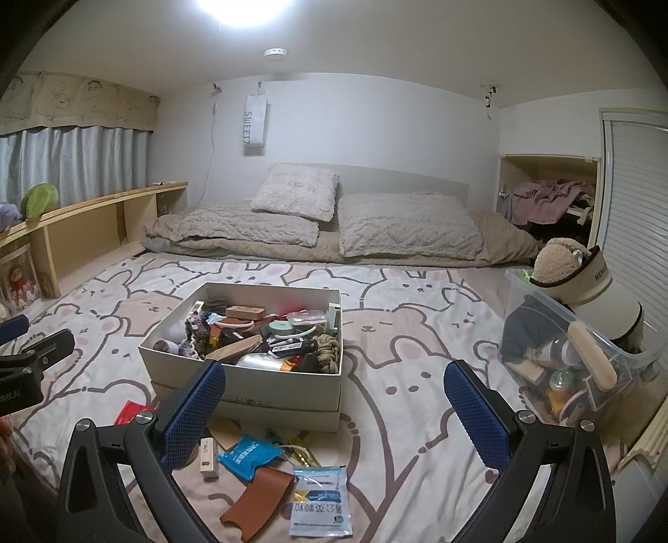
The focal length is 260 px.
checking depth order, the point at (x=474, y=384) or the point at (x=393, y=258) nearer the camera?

point at (x=474, y=384)

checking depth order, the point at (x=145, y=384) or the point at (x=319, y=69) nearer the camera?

point at (x=145, y=384)

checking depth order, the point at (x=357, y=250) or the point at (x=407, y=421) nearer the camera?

point at (x=407, y=421)

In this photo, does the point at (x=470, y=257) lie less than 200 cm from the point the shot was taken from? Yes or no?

yes

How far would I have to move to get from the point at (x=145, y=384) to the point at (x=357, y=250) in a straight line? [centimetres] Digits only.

87.4

